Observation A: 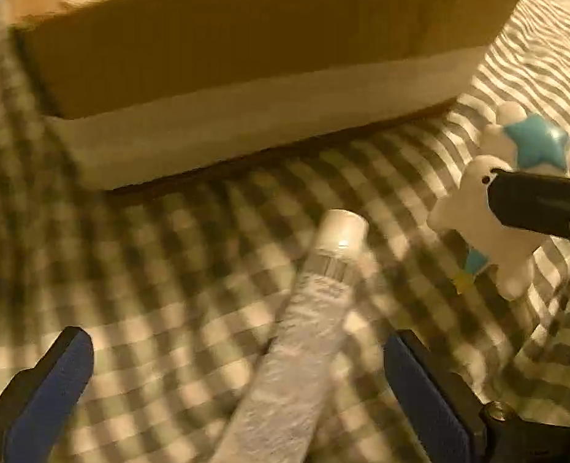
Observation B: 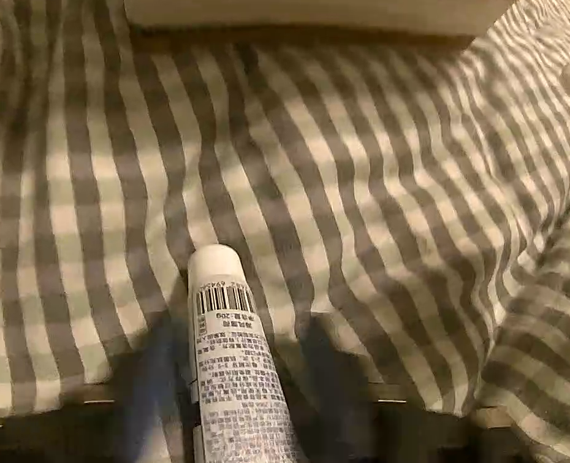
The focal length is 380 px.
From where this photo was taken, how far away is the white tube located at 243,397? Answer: About 9.7 cm
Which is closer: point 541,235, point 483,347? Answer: Point 483,347
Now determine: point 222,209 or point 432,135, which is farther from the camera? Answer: Point 432,135
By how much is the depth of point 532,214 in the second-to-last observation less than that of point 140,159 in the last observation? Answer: 4.2 cm
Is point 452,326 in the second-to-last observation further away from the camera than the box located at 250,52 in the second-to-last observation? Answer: Yep
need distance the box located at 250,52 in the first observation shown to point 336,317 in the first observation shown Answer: About 9.9 cm
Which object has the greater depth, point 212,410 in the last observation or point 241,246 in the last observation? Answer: Point 241,246 in the last observation
